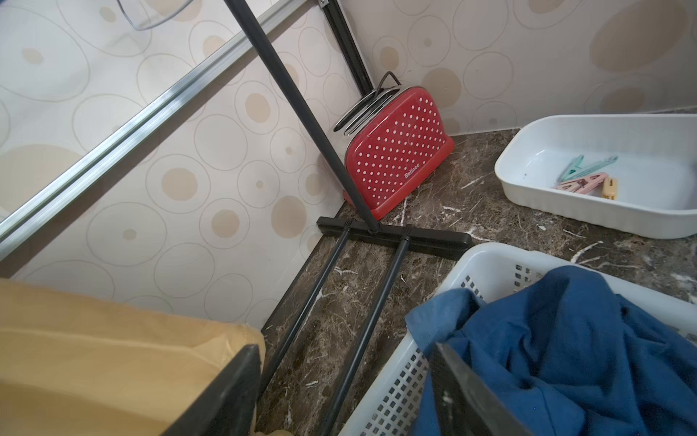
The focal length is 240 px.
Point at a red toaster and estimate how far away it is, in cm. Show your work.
Position in the image: (390, 141)
Edge pixels: (358, 102), (423, 180)
Size in pixels = √((423 - 358)² + (180 - 102)²) = 102 px
True size ≈ 23.1 cm
Depth = focal length × true size / size in pixels = 240 × 23.1 / 102 = 54.4 cm
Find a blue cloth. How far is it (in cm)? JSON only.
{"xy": [584, 365], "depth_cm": 18.3}
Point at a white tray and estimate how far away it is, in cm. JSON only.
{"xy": [497, 268], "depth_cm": 30.7}
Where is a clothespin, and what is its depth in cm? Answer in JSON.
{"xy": [574, 171], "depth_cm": 40.5}
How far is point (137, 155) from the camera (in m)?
0.414
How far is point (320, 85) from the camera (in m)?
0.657
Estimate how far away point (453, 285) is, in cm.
30.2
